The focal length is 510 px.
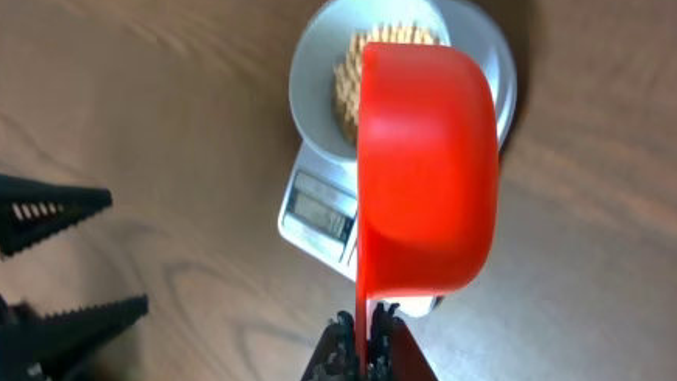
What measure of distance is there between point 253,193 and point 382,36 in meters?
0.197

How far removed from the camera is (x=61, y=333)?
0.265 metres

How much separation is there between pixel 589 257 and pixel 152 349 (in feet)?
1.421

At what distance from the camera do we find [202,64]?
529mm

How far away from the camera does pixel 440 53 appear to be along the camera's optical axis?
0.330 ft

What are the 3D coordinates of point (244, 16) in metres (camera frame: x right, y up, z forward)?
(-0.094, 0.174, 0.503)

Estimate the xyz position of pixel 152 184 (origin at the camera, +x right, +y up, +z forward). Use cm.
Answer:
(-20.2, 0.7, 55.5)

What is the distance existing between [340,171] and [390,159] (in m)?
0.312

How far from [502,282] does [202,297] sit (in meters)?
0.294

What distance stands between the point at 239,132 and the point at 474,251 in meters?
0.424

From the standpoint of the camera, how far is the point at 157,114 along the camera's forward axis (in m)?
0.561

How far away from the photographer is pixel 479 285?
0.358 meters

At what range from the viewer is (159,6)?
0.575m

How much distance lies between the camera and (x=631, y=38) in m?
0.317

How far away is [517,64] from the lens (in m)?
0.355

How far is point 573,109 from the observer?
33.3 cm

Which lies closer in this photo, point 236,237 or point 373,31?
point 373,31

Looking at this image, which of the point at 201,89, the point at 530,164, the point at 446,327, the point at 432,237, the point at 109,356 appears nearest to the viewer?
the point at 432,237

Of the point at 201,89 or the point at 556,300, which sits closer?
the point at 556,300

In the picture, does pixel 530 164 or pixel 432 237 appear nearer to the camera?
pixel 432 237

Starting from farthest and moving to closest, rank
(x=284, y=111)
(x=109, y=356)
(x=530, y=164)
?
1. (x=109, y=356)
2. (x=284, y=111)
3. (x=530, y=164)

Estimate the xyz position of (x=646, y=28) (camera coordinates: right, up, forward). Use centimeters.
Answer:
(19.7, 10.3, 31.2)

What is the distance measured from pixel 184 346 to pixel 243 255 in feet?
0.389
